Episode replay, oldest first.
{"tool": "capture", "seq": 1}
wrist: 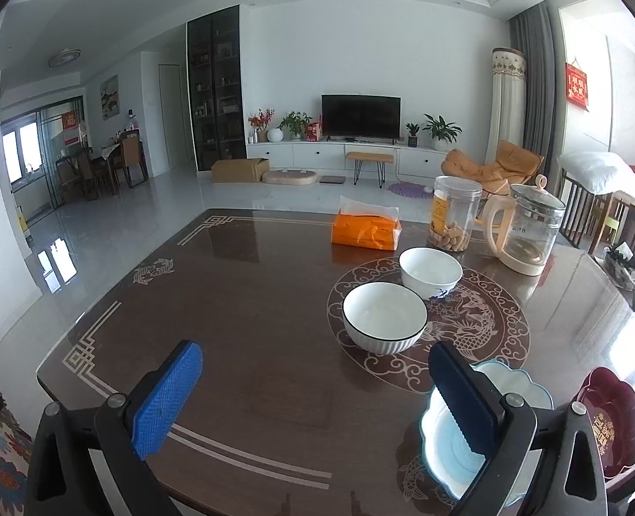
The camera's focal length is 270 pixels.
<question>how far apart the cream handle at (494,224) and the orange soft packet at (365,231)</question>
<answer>It comes to 1.1 feet.</answer>
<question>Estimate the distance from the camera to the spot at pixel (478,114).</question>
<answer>Around 7.4 feet.</answer>
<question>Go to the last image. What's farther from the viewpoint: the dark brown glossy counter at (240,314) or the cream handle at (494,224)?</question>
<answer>The cream handle is the farther one.</answer>
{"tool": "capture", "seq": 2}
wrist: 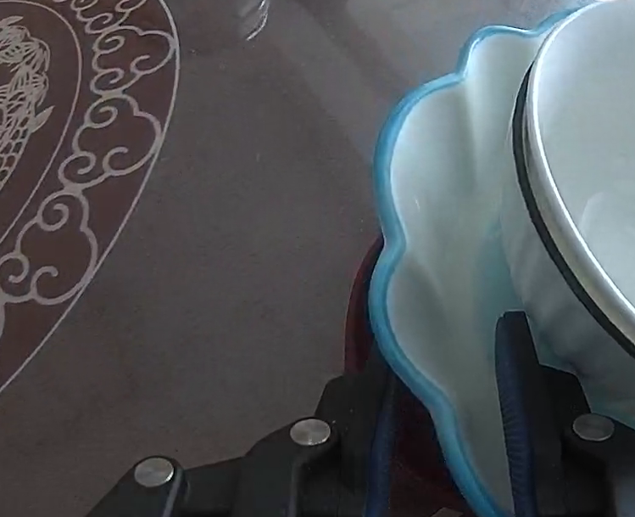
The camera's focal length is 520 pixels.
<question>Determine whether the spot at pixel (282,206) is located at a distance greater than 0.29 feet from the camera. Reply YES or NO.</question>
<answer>YES</answer>
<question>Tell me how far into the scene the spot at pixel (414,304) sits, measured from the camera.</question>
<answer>The depth is 0.3 feet.</answer>
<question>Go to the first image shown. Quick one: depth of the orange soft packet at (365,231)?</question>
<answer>The orange soft packet at (365,231) sits about 1.9 feet away.</answer>
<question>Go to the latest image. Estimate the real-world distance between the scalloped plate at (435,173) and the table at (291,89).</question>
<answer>Estimated: 0.5 feet.</answer>
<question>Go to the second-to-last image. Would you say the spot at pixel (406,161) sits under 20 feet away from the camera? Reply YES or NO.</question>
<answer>YES</answer>
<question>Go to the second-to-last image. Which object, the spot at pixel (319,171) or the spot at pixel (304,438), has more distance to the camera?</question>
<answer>That's the spot at pixel (319,171).</answer>
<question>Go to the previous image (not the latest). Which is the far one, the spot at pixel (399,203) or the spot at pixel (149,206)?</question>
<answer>The spot at pixel (149,206), I'd say.</answer>
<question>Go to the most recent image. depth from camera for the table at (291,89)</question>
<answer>Looks like 0.8 feet.</answer>
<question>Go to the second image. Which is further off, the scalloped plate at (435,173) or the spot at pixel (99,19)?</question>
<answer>The spot at pixel (99,19), it's more distant.</answer>
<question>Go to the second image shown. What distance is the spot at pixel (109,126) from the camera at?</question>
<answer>Its depth is about 0.7 feet.</answer>
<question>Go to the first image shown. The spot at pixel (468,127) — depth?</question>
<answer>The spot at pixel (468,127) sits about 7.8 feet away.</answer>
